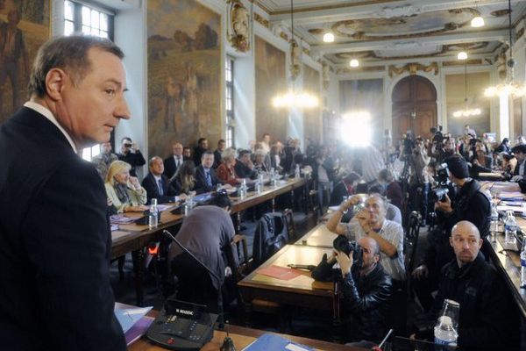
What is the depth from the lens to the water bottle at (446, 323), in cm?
218.6
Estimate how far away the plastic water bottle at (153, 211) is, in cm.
479.7
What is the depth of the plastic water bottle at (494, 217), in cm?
450.0
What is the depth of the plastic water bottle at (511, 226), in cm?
400.4
